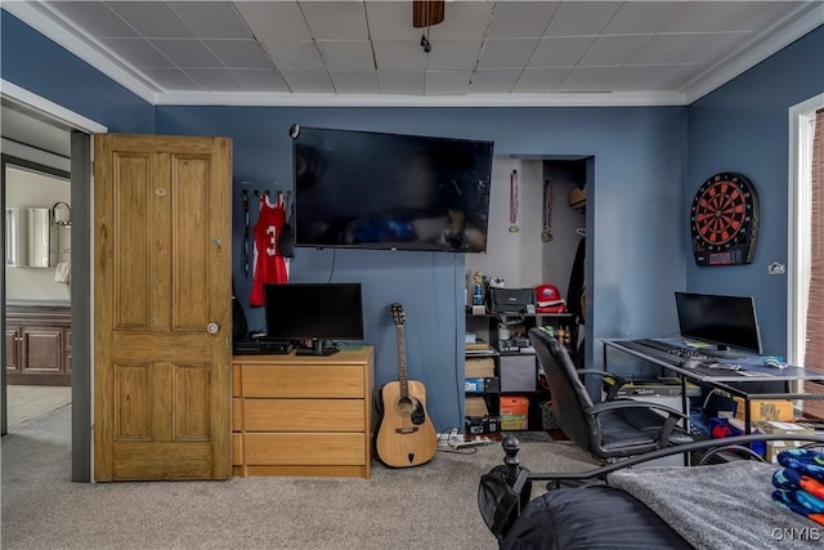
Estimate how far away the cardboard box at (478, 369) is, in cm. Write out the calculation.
Endpoints: (464, 367), (494, 367)
True span ≈ 24.2 cm
Span in pixels = 494 − 464 = 30 px
Focal length ≈ 420 px
Depth = focal length × true span ÷ span in pixels = 420 × 24.2 ÷ 30 = 338.8 cm
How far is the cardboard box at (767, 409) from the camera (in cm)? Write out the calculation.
Endpoints: (735, 409), (794, 411)
True span ≈ 31.7 cm
Span in pixels = √((794 − 735)² + (411 − 409)²) = 59 px
Depth = focal length × true span ÷ span in pixels = 420 × 31.7 ÷ 59 = 225.7 cm
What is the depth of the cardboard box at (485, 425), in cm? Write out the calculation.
Endpoints: (465, 426), (500, 424)
True span ≈ 28.4 cm
Span in pixels = √((500 − 465)² + (426 − 424)²) = 35 px
Depth = focal length × true span ÷ span in pixels = 420 × 28.4 ÷ 35 = 340.8 cm
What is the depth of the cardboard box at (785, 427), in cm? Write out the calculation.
Endpoints: (753, 427), (814, 429)
True span ≈ 30.5 cm
Span in pixels = √((814 − 753)² + (429 − 427)²) = 61 px
Depth = focal length × true span ÷ span in pixels = 420 × 30.5 ÷ 61 = 210.0 cm
